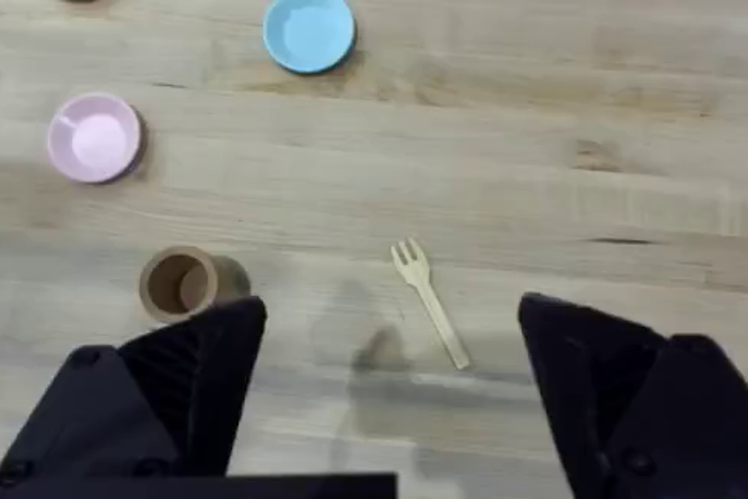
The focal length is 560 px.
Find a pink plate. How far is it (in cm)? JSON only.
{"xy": [94, 130], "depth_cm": 48.0}
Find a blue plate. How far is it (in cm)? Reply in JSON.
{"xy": [310, 25], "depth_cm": 48.9}
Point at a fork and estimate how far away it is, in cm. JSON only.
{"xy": [413, 267], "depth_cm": 45.5}
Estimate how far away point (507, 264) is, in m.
0.456
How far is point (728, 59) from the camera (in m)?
0.476
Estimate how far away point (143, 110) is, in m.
0.487
